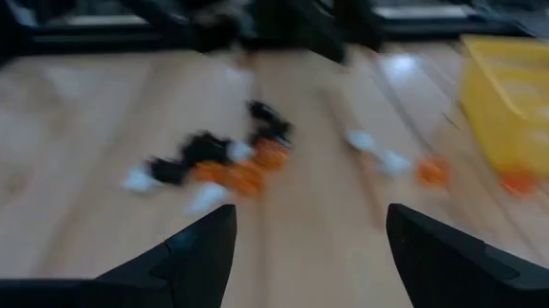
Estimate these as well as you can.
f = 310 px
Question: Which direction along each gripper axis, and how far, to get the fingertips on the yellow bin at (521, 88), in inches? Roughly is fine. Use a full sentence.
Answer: The three-part move needed to put the fingertips on the yellow bin is 9 in to the right, 1 in up and 9 in forward.

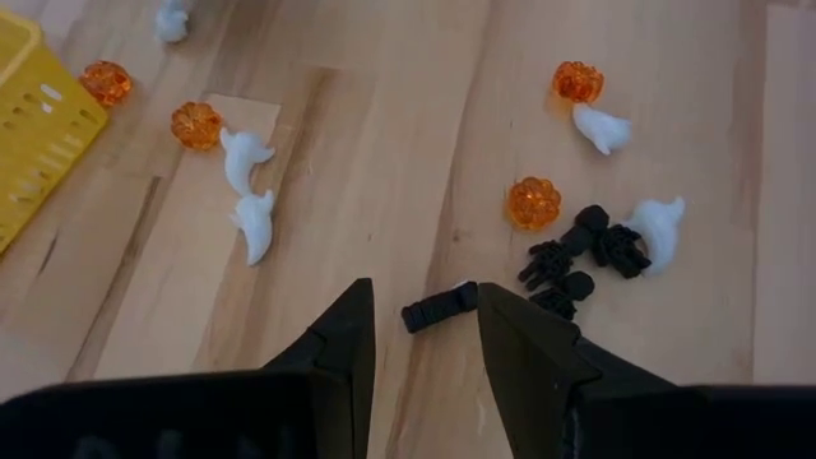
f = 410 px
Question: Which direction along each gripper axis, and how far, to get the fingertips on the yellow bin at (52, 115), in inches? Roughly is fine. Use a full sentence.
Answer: The three-part move needed to put the fingertips on the yellow bin is 7 in to the left, 2 in up and 4 in forward.

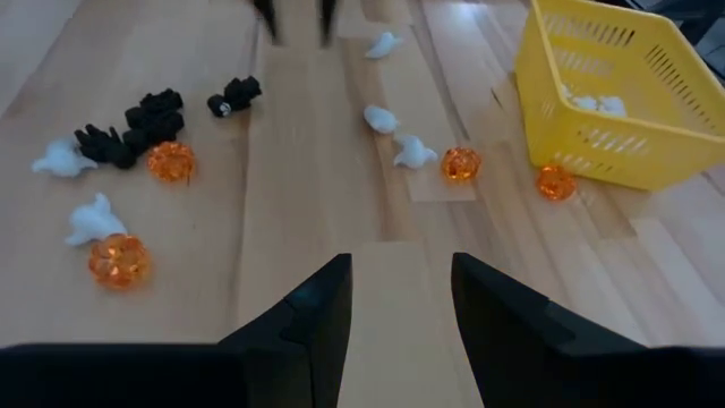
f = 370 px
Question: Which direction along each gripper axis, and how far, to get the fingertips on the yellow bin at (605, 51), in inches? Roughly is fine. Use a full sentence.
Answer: The three-part move needed to put the fingertips on the yellow bin is 7 in to the right, 3 in up and 9 in forward.

